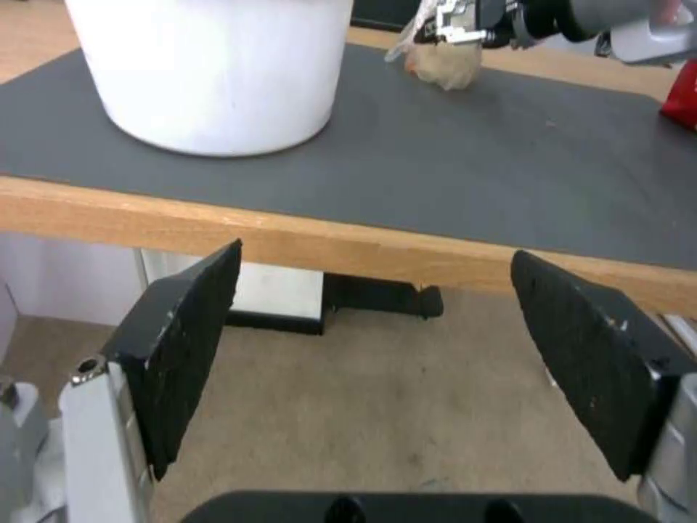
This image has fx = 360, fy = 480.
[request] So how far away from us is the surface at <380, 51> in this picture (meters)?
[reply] 0.533 meters.
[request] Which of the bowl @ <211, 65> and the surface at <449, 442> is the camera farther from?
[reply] The surface at <449, 442>.
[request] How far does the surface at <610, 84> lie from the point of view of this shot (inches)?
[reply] 23.3 inches.
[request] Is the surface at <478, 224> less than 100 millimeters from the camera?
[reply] No.
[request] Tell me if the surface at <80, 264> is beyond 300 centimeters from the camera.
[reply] No.
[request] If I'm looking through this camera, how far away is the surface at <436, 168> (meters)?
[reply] 0.301 meters.
